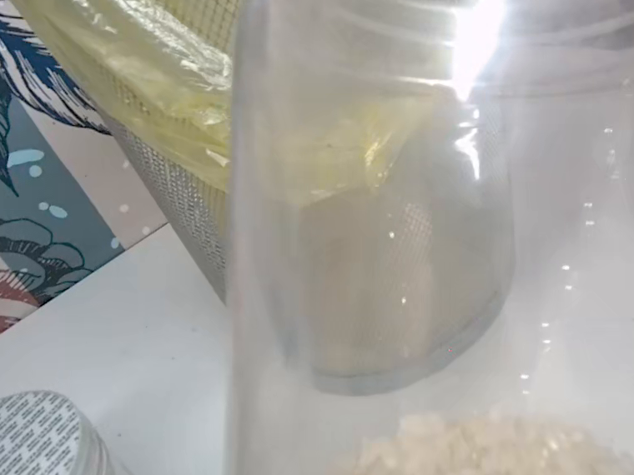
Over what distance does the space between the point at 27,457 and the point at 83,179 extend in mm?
420

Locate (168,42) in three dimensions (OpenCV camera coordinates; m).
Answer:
(-0.053, -0.070, 0.235)

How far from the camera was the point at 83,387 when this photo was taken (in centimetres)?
48.3

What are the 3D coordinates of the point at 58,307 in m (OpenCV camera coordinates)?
(-0.221, 0.058, 0.584)

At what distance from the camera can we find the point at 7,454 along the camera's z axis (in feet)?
0.849

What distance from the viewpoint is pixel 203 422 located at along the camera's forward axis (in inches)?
16.06

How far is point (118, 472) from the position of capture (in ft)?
0.918

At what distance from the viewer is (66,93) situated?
60.9 cm

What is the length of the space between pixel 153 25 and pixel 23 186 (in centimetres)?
42.8

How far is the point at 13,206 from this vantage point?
0.607 meters

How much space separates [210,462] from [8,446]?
0.140m

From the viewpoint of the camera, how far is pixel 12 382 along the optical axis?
1.692ft

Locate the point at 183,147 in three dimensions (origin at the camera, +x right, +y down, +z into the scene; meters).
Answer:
(-0.053, -0.037, 0.262)

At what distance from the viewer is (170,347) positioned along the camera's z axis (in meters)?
0.482

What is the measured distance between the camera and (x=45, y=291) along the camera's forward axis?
0.636m
